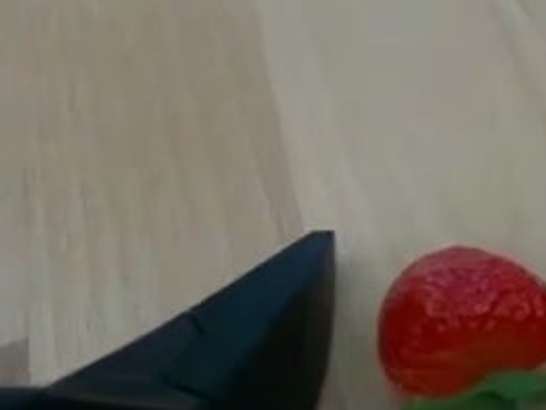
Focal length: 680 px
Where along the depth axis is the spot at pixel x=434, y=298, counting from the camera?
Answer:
3.4 inches.
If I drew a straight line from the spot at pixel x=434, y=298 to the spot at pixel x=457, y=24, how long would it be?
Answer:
2.4 inches.
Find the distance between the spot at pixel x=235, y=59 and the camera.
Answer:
5.1 inches.
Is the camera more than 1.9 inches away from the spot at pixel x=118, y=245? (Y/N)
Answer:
Y.
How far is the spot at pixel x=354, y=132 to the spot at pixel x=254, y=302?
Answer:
1.8 inches.
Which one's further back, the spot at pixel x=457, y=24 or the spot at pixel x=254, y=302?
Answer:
The spot at pixel x=457, y=24.
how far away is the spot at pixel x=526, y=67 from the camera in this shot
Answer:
4.5 inches.
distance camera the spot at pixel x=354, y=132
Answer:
4.6 inches.
